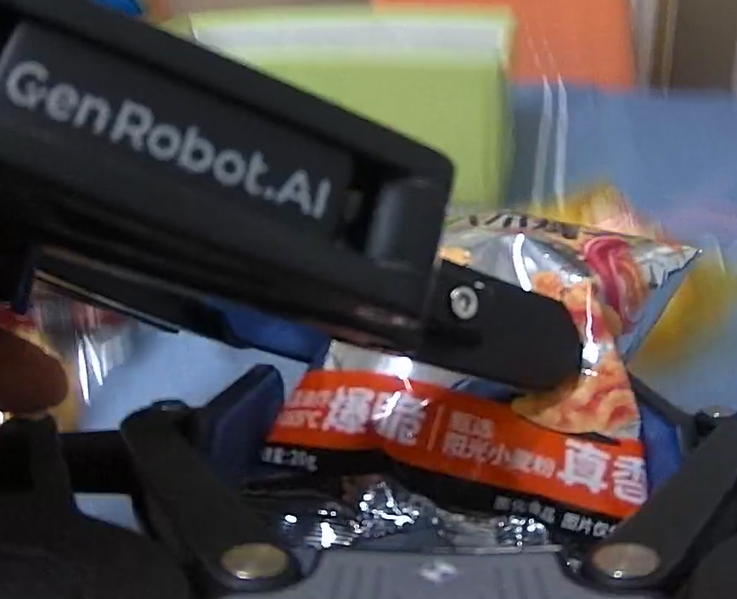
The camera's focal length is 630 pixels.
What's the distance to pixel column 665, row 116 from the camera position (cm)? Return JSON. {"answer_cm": 47.1}
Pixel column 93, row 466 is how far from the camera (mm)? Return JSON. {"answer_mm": 88}
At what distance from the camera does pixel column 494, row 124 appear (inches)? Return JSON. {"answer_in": 12.5}
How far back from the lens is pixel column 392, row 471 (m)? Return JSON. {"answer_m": 0.111}
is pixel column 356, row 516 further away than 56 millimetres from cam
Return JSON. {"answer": true}
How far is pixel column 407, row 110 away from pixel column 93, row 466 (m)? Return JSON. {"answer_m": 0.273}
